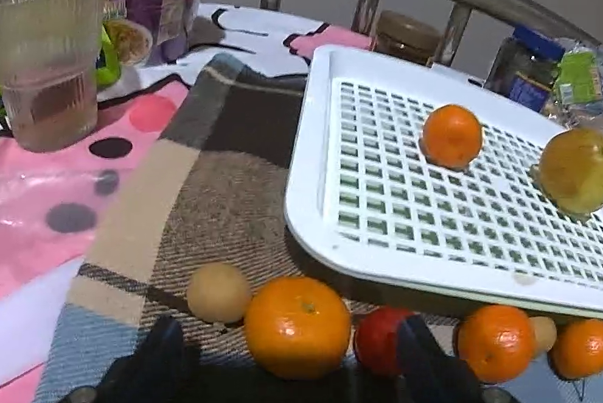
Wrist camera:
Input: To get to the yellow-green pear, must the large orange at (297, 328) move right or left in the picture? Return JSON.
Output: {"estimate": "right"}
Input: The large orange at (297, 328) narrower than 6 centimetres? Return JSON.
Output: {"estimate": true}
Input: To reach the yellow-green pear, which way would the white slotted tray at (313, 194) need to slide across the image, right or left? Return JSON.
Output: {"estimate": "right"}
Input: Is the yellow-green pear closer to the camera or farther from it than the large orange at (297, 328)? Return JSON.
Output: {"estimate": "farther"}
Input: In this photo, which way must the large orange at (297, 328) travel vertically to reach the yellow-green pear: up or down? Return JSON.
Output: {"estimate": "up"}
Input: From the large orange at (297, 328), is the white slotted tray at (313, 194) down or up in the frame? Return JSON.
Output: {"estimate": "up"}
